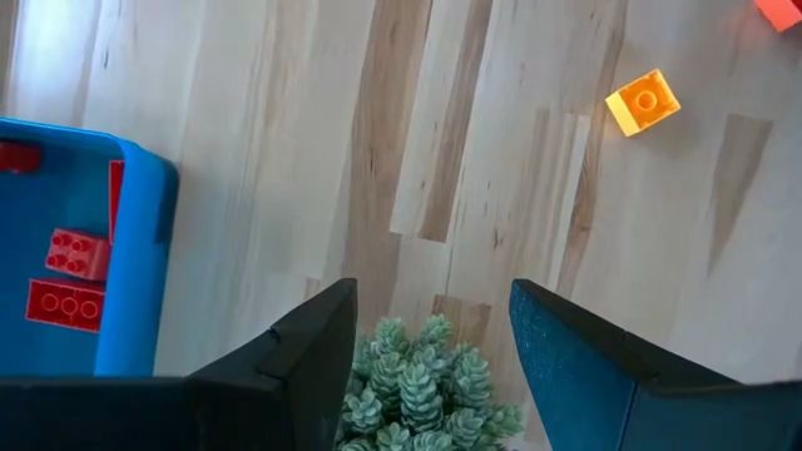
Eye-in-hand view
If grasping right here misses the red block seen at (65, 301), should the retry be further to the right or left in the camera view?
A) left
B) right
A
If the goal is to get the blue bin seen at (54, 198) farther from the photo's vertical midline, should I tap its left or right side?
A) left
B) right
B
